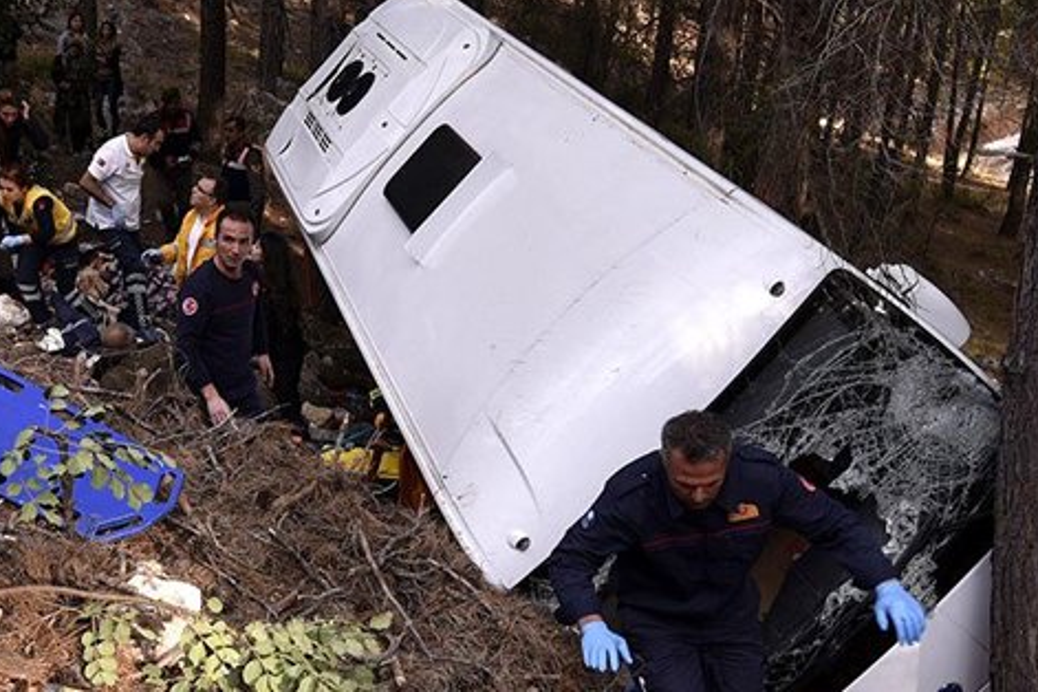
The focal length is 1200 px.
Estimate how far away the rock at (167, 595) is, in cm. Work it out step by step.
Edges: (124, 583), (189, 623)
Real size ≈ 22.3 cm
Size in pixels = sqrt((189 - 124)^2 + (623 - 583)^2) = 76 px
Depth = focal length * real size / size in pixels = 1200 * 22.3 / 76 = 352.1 cm
